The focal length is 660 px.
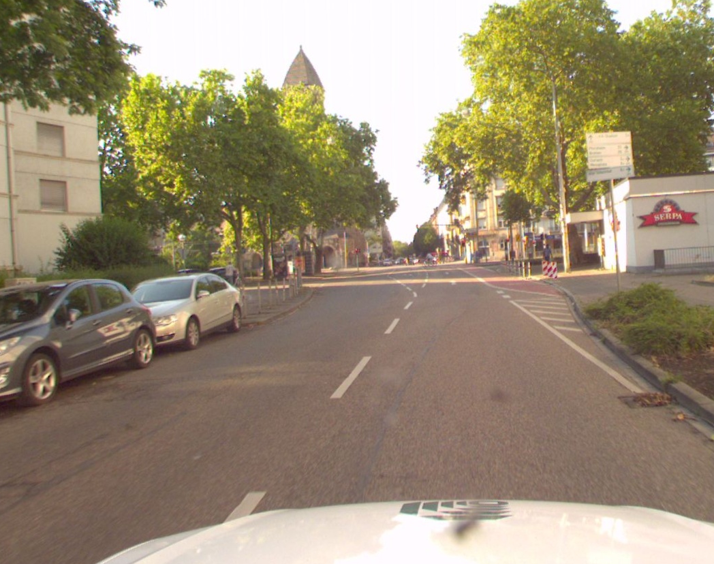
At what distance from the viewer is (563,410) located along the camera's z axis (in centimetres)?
625

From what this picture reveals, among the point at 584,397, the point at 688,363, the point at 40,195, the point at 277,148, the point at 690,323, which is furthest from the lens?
the point at 277,148

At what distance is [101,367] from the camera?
9.95 m

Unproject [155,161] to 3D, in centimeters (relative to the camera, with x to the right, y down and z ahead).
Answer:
(-1370, -844, 4837)

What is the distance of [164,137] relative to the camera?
48914mm

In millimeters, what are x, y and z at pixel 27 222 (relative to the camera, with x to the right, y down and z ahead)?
(-16591, -3131, 36646)

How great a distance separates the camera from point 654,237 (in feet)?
94.3

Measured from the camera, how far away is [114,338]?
1020 centimetres

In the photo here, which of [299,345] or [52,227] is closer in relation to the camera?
[299,345]

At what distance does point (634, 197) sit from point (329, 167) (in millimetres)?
41262

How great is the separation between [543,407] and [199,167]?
4480 cm

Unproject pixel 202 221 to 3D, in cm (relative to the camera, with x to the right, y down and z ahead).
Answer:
(-1260, -517, 5817)

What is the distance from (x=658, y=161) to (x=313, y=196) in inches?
1297

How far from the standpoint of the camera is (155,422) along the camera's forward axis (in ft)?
22.5

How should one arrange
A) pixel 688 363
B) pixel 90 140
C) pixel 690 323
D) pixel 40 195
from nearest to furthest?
1. pixel 688 363
2. pixel 690 323
3. pixel 40 195
4. pixel 90 140

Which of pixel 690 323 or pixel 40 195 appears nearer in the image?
pixel 690 323

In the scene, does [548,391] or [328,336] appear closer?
[548,391]

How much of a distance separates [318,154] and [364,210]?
8.11m

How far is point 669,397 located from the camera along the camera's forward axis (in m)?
6.42

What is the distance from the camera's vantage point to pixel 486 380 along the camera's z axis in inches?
311

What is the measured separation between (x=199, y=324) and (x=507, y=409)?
8528 mm

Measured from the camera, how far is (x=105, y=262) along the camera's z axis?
29.9m

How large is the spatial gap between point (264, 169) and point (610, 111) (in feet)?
89.8
